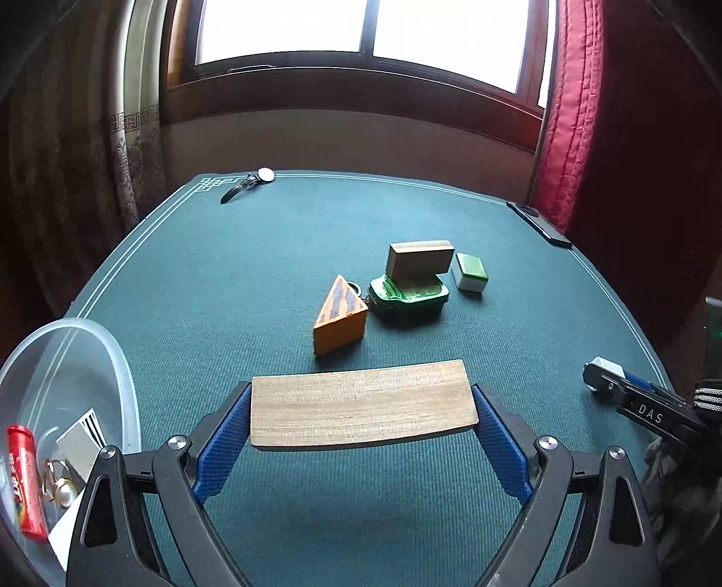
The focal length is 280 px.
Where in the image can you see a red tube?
[24,483]

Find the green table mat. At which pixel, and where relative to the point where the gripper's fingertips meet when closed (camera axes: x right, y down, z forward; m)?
[271,270], offset (-0.085, -0.068, 0.124)

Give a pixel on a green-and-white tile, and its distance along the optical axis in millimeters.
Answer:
(471, 270), 258 millimeters

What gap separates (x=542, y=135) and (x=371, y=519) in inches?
31.35

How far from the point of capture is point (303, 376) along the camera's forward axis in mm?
105

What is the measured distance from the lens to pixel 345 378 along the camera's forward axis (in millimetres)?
105

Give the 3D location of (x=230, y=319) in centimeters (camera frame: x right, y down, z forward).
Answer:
(-10.4, 1.2, 20.4)

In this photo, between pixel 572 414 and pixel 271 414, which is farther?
pixel 572 414

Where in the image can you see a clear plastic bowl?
(112, 361)

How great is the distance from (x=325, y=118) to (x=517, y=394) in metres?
0.678

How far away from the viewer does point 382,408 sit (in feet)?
0.322

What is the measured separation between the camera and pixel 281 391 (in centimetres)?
10.1

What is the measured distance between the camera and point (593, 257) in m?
0.491

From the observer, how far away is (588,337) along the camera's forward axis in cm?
24.1

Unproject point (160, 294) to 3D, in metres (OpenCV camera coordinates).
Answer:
(-0.191, -0.011, 0.214)

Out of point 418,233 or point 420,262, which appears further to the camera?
point 418,233

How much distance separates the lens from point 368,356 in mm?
195

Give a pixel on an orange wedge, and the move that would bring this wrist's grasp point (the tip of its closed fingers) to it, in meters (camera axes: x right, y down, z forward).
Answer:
(341, 316), offset (-0.012, -0.027, 0.049)

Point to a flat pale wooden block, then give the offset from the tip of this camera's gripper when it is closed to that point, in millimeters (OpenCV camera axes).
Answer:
(363, 404), offset (1, 2, -31)

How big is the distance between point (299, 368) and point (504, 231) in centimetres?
38.5

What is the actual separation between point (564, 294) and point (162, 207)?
0.622m

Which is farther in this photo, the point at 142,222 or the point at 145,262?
the point at 142,222

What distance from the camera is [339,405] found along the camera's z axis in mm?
99
